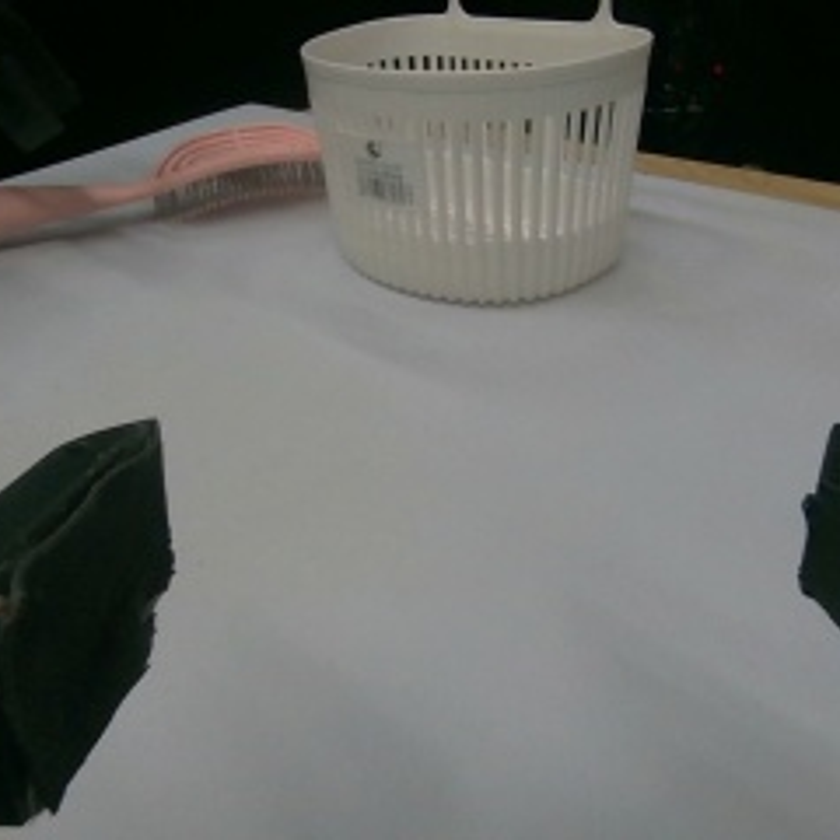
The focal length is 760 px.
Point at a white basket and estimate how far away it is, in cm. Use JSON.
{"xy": [474, 110], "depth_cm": 28.9}
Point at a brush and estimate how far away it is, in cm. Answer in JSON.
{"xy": [253, 162], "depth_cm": 46.7}
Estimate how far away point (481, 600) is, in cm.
21.0
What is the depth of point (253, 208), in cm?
47.5
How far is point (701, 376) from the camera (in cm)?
28.9
